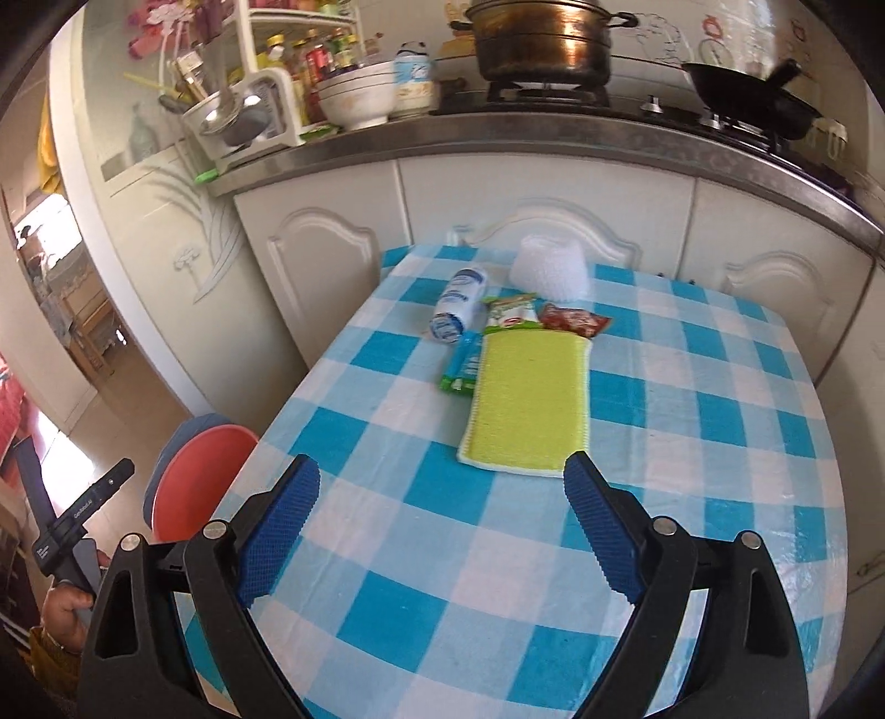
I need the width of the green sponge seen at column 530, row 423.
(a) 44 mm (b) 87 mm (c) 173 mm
(b) 87 mm
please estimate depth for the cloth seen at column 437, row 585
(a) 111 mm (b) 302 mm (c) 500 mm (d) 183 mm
(d) 183 mm
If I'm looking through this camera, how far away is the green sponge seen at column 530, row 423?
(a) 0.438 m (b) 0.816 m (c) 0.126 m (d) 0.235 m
(d) 0.235 m
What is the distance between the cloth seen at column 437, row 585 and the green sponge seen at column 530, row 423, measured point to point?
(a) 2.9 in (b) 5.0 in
(b) 5.0 in
